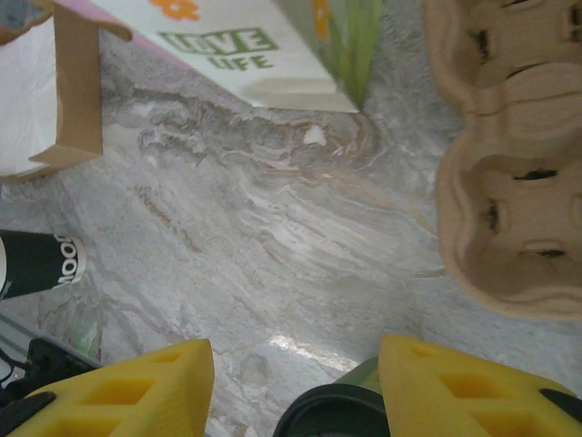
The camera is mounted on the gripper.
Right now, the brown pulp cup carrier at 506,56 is 9 inches from the gripper tips.
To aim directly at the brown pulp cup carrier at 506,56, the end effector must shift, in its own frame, up.
